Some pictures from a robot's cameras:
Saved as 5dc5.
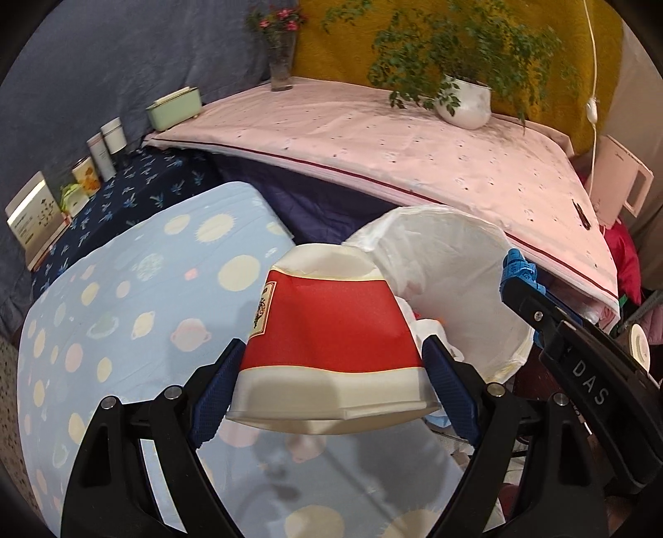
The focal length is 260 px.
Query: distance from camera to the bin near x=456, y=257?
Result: The camera is 369 mm from the bin near x=456, y=257.
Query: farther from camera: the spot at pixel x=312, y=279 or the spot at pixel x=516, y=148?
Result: I think the spot at pixel x=516, y=148.
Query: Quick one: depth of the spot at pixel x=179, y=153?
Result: That's 658 mm.
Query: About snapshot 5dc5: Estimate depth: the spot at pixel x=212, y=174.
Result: Roughly 743 mm.
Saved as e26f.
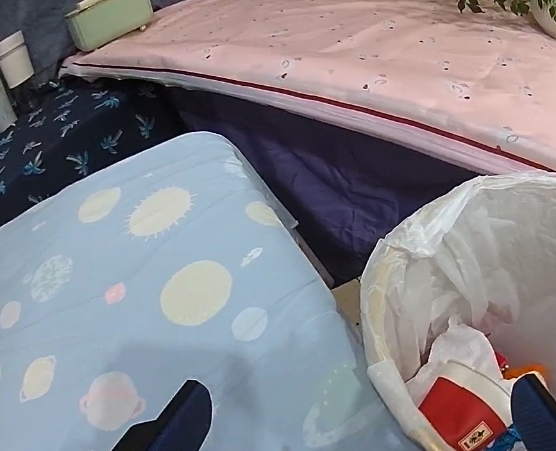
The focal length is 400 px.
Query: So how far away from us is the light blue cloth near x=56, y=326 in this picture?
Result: The camera is 275 mm from the light blue cloth near x=56, y=326.
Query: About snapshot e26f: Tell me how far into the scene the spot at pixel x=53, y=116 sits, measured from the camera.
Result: Around 735 mm.
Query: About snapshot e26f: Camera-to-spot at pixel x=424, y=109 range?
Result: It's roughly 325 mm from the lens.
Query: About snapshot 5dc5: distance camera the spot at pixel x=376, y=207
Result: Somewhere near 587 mm.
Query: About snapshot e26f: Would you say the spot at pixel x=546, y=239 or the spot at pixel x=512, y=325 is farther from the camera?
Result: Looks like the spot at pixel x=512, y=325.
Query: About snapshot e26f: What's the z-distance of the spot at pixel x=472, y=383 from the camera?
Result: It's roughly 282 mm from the lens.
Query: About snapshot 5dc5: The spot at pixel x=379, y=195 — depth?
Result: Its depth is about 380 mm.
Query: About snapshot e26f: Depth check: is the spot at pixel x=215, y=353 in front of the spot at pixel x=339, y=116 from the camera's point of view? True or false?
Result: true
